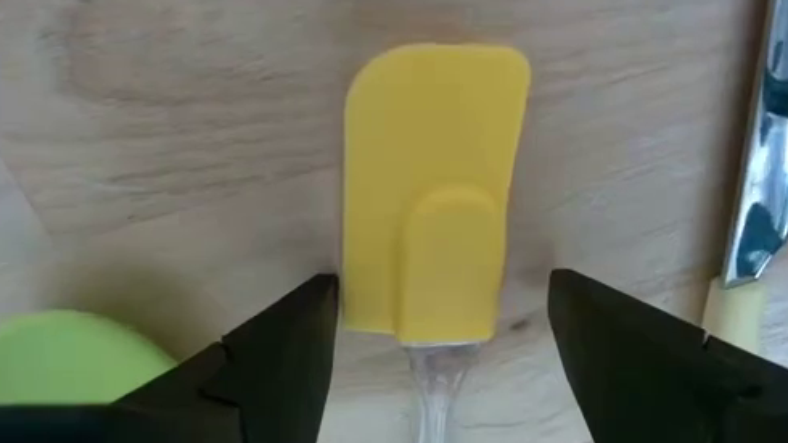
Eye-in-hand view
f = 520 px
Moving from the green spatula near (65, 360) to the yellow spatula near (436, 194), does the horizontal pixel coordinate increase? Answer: Yes
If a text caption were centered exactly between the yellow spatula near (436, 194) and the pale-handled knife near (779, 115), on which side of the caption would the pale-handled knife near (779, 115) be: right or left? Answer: Right
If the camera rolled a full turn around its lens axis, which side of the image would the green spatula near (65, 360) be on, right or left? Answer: Left
